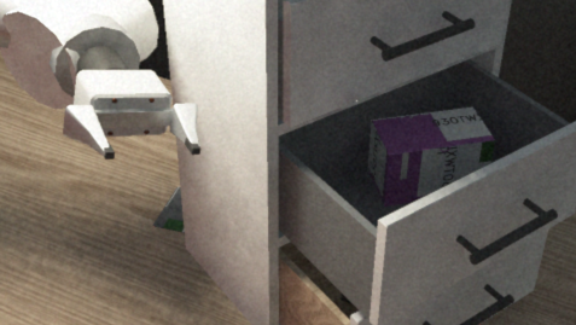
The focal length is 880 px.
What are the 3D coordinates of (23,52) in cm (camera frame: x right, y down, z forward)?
(-26.7, -11.2, 91.3)

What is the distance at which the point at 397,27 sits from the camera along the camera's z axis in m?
0.863

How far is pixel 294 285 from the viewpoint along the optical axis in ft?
3.218

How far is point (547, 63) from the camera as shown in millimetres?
1489

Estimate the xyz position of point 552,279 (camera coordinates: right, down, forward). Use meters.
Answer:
(0.344, 0.153, 1.125)

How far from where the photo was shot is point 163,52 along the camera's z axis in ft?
6.320

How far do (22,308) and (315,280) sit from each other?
35.4 cm

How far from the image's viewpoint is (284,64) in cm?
81.6

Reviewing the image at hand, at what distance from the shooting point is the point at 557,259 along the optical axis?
45.43 inches

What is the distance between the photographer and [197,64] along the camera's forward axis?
36.69 inches

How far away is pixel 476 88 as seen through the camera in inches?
40.51
